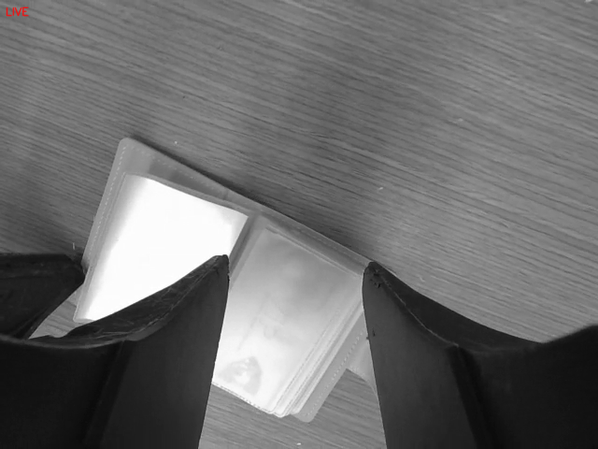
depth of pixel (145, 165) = 18.7 cm
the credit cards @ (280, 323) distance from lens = 18.9 cm
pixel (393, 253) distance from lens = 18.9 cm
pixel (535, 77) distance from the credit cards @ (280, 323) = 16.8 cm
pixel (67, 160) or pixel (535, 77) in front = pixel (535, 77)
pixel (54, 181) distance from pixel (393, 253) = 18.5 cm
